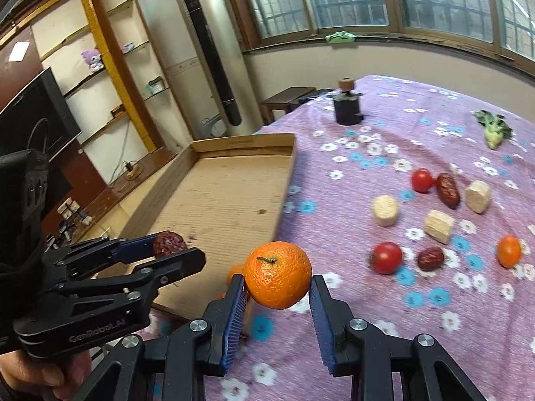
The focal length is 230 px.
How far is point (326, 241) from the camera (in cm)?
24.8
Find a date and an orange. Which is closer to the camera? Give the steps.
Date: pixel (430, 258), depth ≈ 18.2 cm
Orange: pixel (279, 268), depth ≈ 10.9 cm
Comparison: 10.9 < 18.2
Closer to the camera: orange
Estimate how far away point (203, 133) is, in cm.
211.5
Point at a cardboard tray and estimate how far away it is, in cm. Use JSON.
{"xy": [222, 194], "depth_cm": 33.5}
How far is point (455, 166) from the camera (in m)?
0.25
